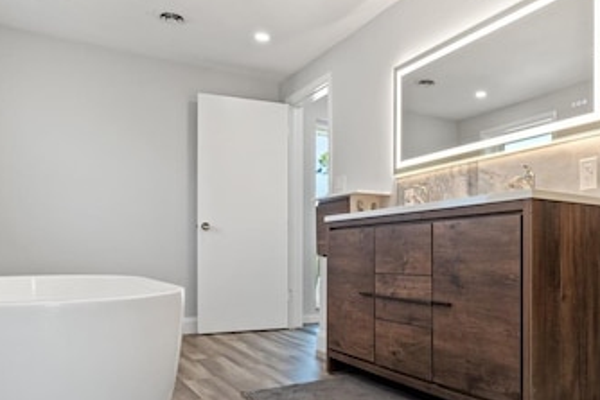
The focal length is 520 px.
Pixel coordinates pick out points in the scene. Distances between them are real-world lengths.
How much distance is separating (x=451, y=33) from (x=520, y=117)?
0.80 metres

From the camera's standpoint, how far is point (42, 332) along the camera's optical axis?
1.41m

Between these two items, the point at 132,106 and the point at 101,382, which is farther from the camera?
the point at 132,106

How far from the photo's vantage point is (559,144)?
2.17m

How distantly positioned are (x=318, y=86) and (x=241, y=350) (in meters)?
2.25

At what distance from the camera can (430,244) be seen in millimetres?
2189

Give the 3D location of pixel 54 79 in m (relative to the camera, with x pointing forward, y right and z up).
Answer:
(4.62, -1.83, 0.91)

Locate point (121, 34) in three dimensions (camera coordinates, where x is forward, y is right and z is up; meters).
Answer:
(4.49, -1.31, 1.25)

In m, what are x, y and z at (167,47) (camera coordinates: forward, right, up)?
(4.67, -1.01, 1.22)

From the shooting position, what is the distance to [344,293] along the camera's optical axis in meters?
2.94

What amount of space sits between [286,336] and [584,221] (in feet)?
10.1

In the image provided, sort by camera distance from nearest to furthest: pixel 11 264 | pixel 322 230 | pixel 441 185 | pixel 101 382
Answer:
pixel 101 382, pixel 441 185, pixel 322 230, pixel 11 264

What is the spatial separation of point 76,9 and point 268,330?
2.83m

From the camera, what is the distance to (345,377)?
2852mm

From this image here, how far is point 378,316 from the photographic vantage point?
2585 mm

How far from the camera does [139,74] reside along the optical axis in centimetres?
486

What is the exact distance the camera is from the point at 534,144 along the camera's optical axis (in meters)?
2.30

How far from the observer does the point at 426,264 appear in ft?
7.26

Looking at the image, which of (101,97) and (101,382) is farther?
(101,97)

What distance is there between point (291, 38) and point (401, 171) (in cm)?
161

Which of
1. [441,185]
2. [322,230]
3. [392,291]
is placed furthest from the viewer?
[322,230]

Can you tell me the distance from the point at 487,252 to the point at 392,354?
856 mm

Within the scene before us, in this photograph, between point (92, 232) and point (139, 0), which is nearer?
point (139, 0)
